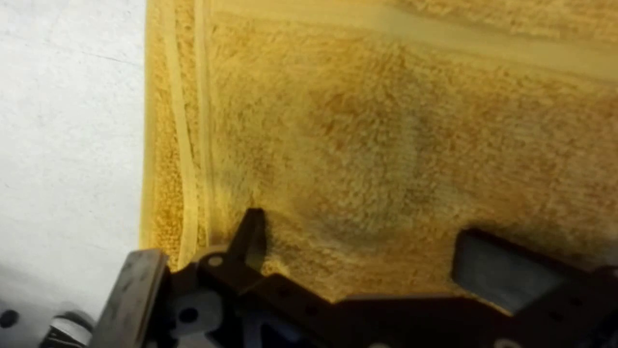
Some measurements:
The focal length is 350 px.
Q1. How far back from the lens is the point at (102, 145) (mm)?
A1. 926 mm

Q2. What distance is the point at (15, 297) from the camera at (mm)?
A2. 1272 mm

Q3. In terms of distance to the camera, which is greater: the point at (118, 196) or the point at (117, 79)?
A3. the point at (118, 196)

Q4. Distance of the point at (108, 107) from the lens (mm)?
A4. 879 mm

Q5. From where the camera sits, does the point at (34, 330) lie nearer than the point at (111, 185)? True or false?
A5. false

